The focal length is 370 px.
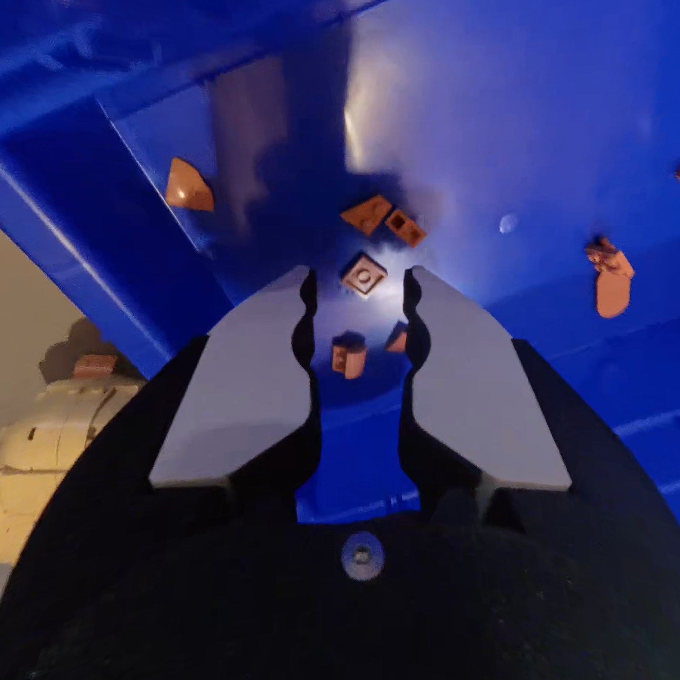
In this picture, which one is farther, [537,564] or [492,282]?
[492,282]

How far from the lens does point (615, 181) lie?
14.6cm

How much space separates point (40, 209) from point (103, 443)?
6.9cm

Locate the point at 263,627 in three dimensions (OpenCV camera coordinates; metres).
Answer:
(-0.008, 0.033, 0.048)

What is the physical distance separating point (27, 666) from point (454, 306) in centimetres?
9.8

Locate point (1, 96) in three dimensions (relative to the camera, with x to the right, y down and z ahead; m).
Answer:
(-0.061, -0.045, 0.067)

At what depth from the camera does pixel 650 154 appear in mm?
139

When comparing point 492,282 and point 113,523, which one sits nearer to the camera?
point 113,523

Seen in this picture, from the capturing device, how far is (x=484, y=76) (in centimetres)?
12.0

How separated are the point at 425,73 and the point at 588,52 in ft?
0.20

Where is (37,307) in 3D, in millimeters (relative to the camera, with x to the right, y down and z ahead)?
(-134, -17, 175)

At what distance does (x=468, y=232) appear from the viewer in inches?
6.23

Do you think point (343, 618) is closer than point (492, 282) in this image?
Yes

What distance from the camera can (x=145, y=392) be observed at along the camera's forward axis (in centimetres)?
8.2

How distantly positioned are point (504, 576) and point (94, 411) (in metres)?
0.14

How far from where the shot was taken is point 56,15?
46 millimetres

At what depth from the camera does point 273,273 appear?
0.17 m

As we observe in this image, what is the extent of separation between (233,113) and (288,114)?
0.063ft

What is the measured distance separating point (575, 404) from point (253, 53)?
0.450 ft

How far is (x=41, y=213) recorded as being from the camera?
0.10 m

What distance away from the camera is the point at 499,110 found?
127 mm
